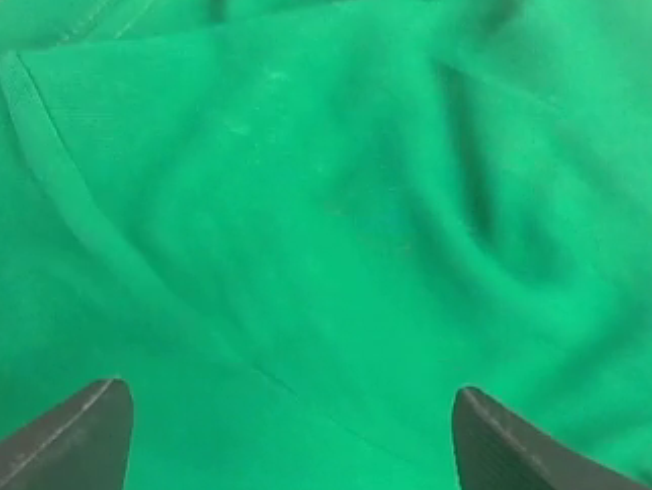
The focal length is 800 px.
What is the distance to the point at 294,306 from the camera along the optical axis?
0.225m

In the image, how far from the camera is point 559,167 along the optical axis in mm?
251

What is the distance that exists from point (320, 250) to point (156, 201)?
0.048 meters

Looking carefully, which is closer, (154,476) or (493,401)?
(493,401)

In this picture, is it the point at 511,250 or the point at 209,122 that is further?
the point at 511,250

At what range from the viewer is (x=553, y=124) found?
250 millimetres

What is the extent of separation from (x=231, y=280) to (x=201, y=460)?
5.3 cm

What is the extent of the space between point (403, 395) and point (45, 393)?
4.07 inches

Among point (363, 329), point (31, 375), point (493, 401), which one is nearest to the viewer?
point (493, 401)

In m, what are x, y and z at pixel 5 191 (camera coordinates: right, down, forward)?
(-0.081, -0.013, 0.197)

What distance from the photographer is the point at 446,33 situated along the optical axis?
0.235 m

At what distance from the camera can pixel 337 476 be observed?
9.23 inches

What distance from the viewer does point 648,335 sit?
265mm

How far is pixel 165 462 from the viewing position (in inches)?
8.56

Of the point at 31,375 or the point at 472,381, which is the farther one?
the point at 472,381

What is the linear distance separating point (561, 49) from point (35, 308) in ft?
0.565

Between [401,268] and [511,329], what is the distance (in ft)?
0.138

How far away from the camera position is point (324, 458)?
0.764 feet

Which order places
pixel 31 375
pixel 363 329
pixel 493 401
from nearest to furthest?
pixel 493 401, pixel 31 375, pixel 363 329

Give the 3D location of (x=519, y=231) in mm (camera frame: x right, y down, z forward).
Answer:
(59, -4, 246)

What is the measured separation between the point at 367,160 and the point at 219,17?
5.6cm

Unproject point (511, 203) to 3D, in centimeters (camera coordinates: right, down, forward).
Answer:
(5.6, -1.2, 24.4)

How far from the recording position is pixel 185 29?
0.210 meters
